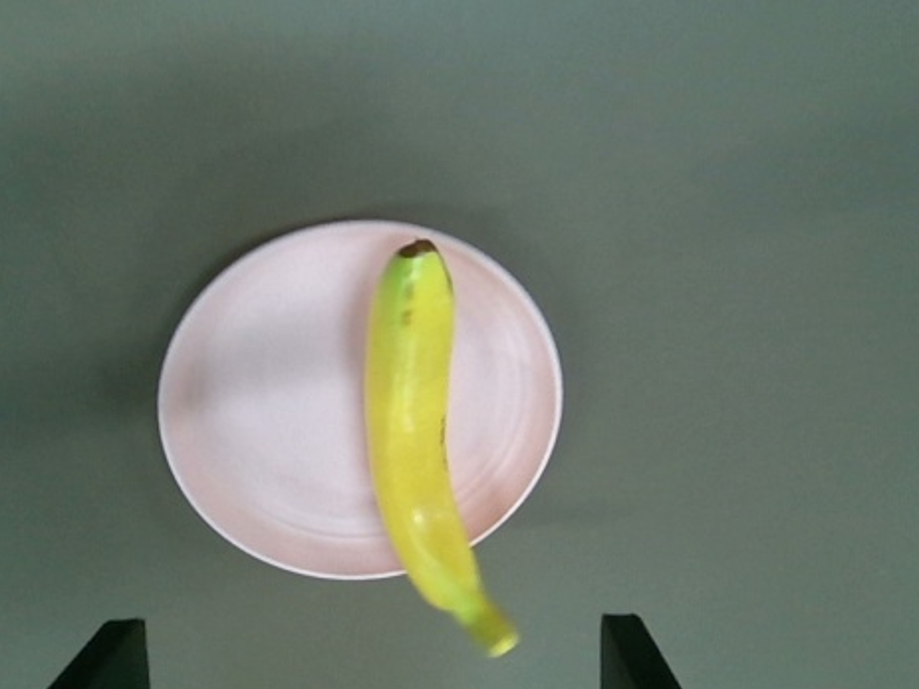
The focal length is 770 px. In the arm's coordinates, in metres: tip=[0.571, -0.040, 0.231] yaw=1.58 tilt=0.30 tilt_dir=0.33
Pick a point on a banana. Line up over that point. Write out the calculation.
Banana: pixel (413, 302)
Where the gripper would land: (352, 296)
Gap right in the image ~ 0.026 m
Gap up in the image ~ 0.008 m
Image right, in the arm's axes = (cos(yaw), sin(yaw)) = (cos(1.58), sin(1.58)) = (-0.009, 1.000)
Image up, in the arm's axes = (-sin(yaw), cos(yaw)) = (-1.000, -0.009)
Move = gap right * image right + gap up * image up = 0.026 * (-0.009, 1.000) + 0.008 * (-1.000, -0.009) = (-0.008, 0.026) m
New position = tip + move = (0.571, -0.040) + (-0.008, 0.026) = (0.563, -0.014) m
Distance to move = sqrt((-0.008)**2 + 0.026**2) = 0.027 m
Lined up before the move (within 0.02 m)? 0.027 >= 0.02, so no
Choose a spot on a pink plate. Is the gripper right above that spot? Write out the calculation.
Pink plate: pixel (264, 362)
Where the gripper would land: (352, 296)
Gap right in the image ~ -0.045 m
Gap up in the image ~ -0.033 m
Image right, in the arm's axes = (cos(yaw), sin(yaw)) = (cos(1.58), sin(1.58)) = (-0.009, 1.000)
Image up, in the arm's axes = (-sin(yaw), cos(yaw)) = (-1.000, -0.009)
Move = gap right * image right + gap up * image up = -0.045 * (-0.009, 1.000) + (-0.033) * (-1.000, -0.009) = (0.033, -0.045) m
New position = tip + move = (0.571, -0.040) + (0.033, -0.045) = (0.604, -0.085) m
Distance to move = sqrt(0.033**2 + (-0.045)**2) = 0.056 m
Lined up (within 0.02 m)? 0.056 >= 0.02, so no
